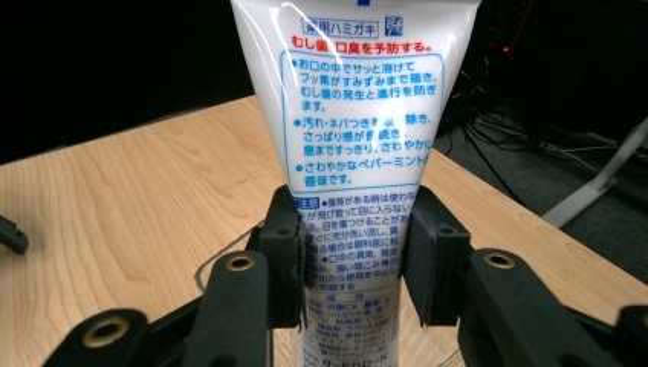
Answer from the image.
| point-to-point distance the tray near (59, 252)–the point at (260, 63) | no tray in view |
